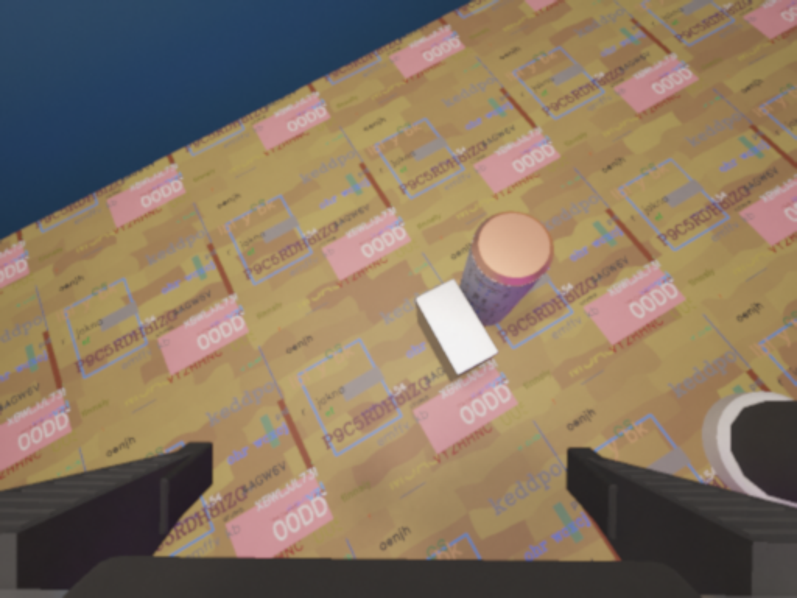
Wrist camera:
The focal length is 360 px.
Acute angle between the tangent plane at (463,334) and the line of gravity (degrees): 90
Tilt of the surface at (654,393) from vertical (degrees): 90
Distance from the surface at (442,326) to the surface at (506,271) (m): 0.066
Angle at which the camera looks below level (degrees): 73
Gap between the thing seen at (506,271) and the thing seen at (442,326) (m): 0.007
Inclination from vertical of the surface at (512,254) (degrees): 90
